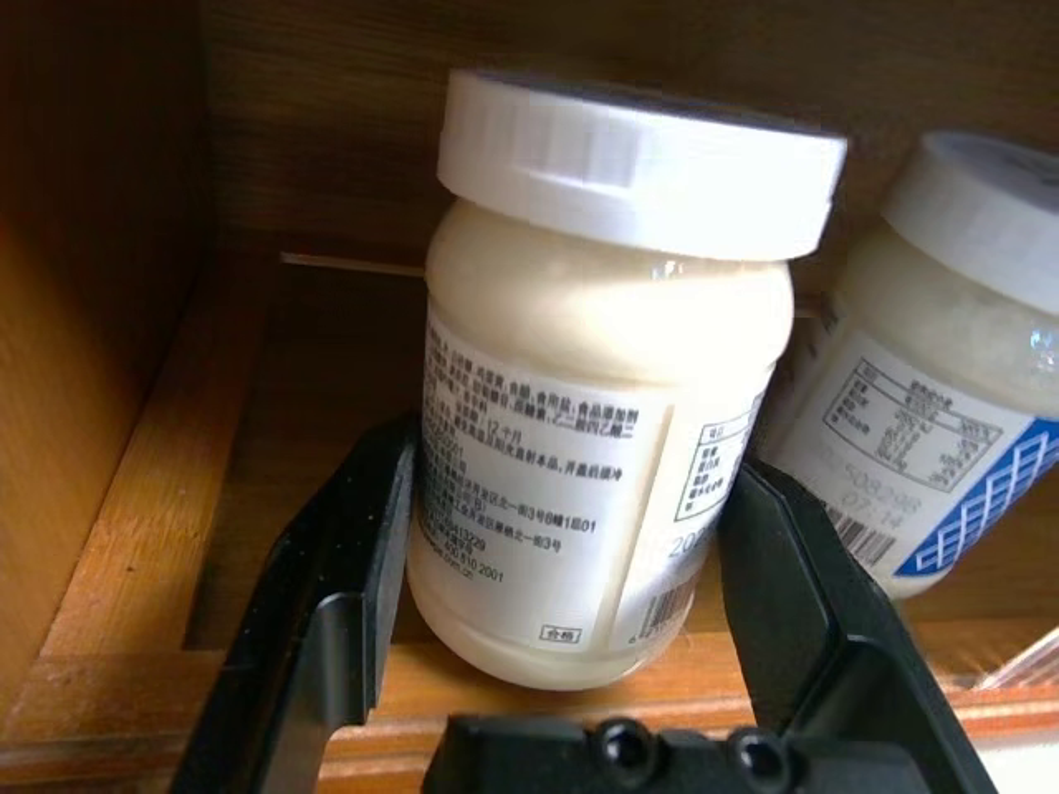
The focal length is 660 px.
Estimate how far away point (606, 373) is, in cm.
7.1
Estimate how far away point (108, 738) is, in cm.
9.4
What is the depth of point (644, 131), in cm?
6.2
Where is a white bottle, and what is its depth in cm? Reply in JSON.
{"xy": [613, 306], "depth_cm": 6.9}
